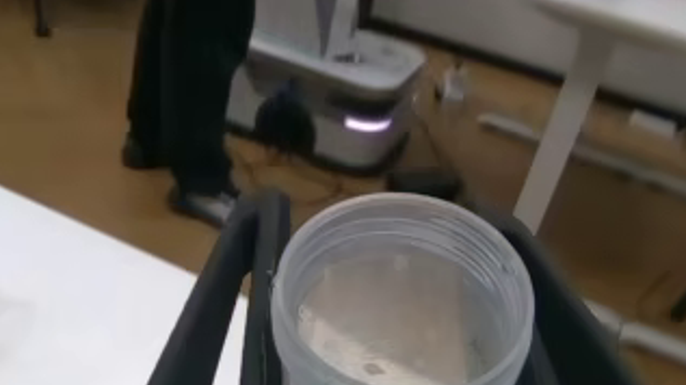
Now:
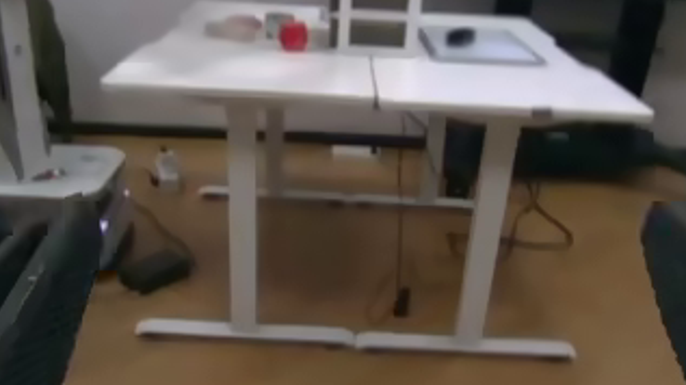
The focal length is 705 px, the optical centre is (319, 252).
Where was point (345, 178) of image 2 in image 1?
[639, 150]
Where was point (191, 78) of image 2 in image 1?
out of view
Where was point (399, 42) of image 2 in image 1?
out of view
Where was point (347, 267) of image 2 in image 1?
[624, 246]
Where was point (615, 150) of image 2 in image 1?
out of view
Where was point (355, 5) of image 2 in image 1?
out of view
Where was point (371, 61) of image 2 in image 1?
out of view
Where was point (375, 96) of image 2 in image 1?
out of view
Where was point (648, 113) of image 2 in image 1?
out of view
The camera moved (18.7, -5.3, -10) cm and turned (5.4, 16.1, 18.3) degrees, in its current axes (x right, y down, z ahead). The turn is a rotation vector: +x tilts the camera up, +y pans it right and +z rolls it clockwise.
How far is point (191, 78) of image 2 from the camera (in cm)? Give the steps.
Same point in image 1: out of view, so can't triangulate
Estimated depth ~ 156.5 cm
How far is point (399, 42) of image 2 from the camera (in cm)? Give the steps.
Same point in image 1: out of view, so can't triangulate
Estimated depth ~ 186.7 cm
